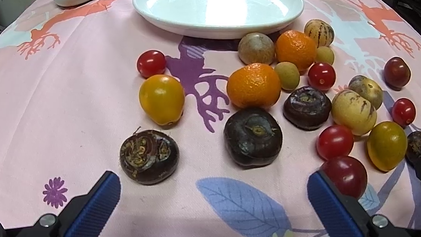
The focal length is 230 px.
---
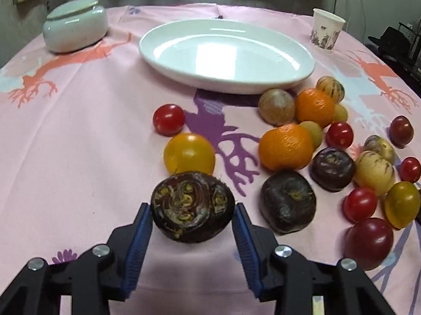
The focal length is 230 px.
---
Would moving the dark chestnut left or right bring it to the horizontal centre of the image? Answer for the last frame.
Left.
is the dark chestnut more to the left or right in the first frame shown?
Right.
